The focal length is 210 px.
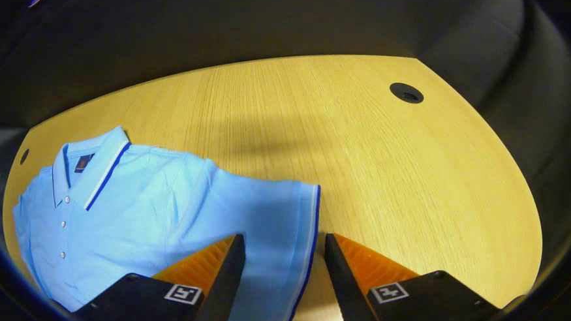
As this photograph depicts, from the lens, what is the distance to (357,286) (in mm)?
75

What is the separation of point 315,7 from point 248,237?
0.325 m

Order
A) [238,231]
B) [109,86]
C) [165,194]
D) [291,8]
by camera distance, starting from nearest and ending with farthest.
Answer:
[238,231]
[165,194]
[291,8]
[109,86]

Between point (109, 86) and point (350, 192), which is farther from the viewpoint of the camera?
point (109, 86)

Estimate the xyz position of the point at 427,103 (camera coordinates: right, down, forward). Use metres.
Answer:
(0.198, -0.086, 0.233)

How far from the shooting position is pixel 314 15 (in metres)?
0.233

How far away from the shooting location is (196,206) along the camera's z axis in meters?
0.164

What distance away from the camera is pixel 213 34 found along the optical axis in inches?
9.52

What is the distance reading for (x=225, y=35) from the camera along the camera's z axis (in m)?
0.248

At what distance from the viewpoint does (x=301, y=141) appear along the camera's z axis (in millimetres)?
197

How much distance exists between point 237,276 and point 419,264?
0.132 metres

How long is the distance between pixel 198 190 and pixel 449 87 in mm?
415

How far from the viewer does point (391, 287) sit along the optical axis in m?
0.064

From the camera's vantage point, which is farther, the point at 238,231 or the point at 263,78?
the point at 263,78

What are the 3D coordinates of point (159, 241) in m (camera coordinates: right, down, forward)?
(-0.106, 0.079, 0.143)

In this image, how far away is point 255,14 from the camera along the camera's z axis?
221mm

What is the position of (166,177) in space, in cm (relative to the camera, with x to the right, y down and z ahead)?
(-11.7, 2.1, 18.3)

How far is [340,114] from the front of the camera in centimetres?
22.0

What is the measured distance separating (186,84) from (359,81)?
10.31 inches

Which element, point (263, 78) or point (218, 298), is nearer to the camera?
point (218, 298)

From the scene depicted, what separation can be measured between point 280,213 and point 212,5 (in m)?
0.294

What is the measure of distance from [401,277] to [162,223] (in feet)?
0.591

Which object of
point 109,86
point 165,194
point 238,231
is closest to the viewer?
point 238,231
